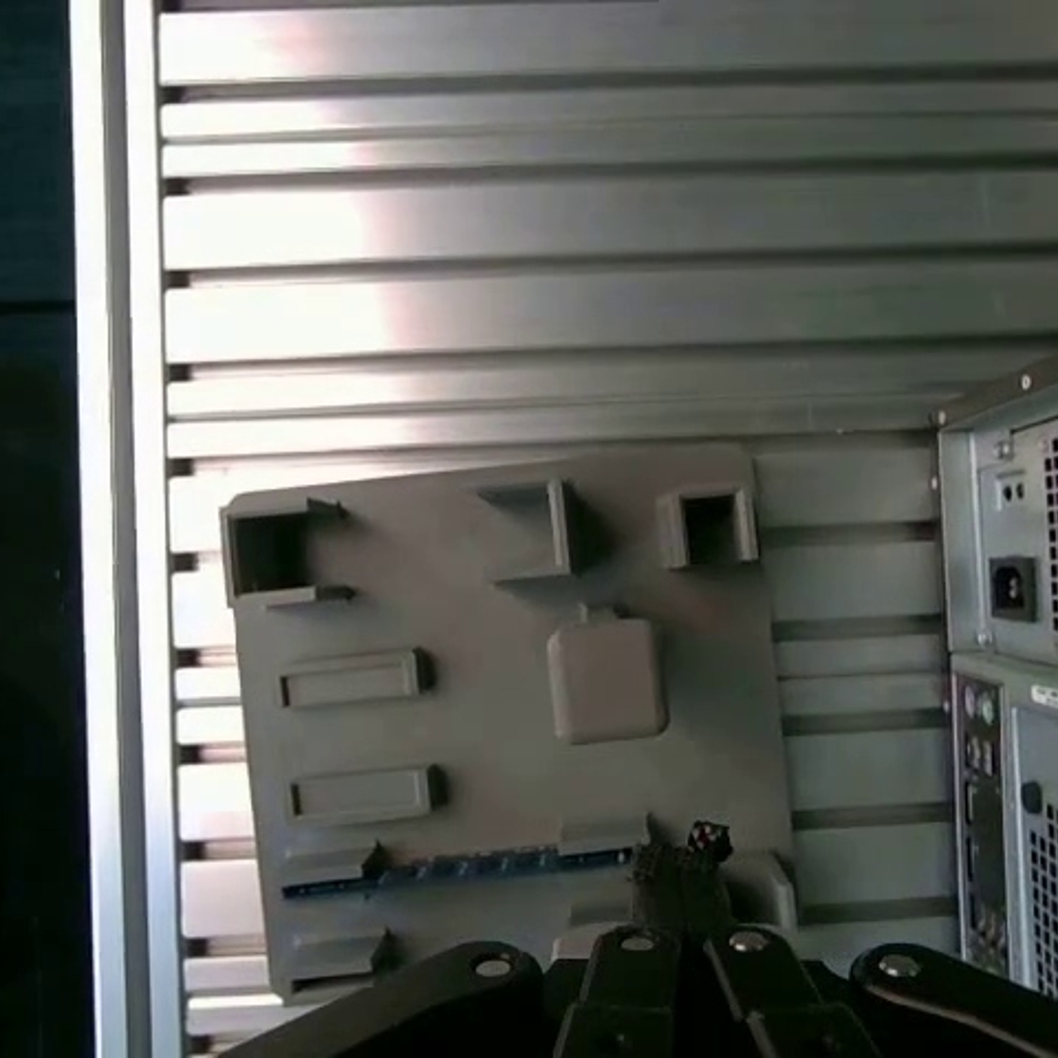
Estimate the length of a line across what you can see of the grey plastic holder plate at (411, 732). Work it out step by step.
Real size ≈ 21.6 cm
Edges: (247, 747), (778, 688)
Size in the image = √((778 - 247)² + (747 - 688)²) = 534 px
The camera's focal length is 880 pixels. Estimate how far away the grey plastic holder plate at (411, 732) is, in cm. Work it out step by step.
Depth = focal length × real size / size in the image = 880 × 21.6 / 534 = 35.6 cm
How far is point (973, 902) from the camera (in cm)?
34.3
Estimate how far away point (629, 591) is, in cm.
35.7
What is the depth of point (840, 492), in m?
0.367
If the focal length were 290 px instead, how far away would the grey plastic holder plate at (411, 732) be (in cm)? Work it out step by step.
Depth = focal length × real size / size in the image = 290 × 21.6 / 534 = 11.7 cm
